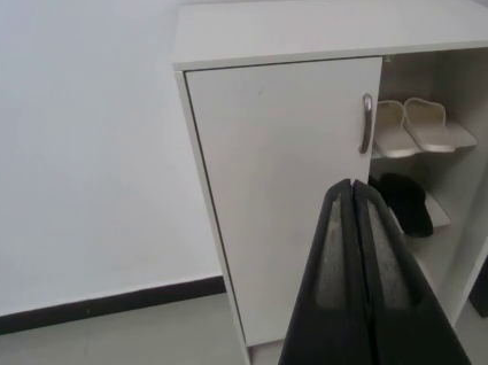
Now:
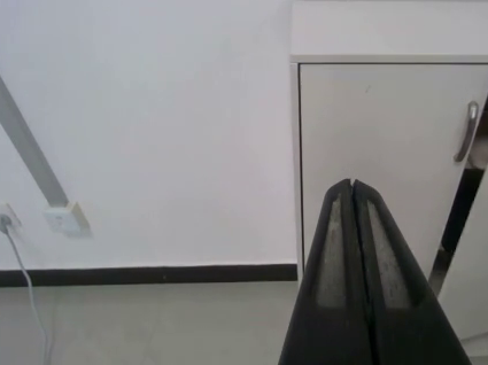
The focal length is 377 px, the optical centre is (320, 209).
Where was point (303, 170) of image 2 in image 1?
[209, 180]
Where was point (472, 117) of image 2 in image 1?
[368, 109]
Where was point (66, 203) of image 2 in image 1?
out of view
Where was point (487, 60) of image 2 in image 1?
[372, 53]
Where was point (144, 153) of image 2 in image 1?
[39, 181]
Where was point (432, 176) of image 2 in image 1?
[341, 169]
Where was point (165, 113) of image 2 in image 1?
[57, 135]
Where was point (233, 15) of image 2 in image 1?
[117, 24]
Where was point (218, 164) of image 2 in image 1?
[128, 183]
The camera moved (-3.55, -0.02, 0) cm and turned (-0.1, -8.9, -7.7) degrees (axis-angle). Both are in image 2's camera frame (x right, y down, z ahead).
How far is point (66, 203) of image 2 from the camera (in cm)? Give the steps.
In image 1: out of view, so can't triangulate
Depth ≈ 80.7 cm
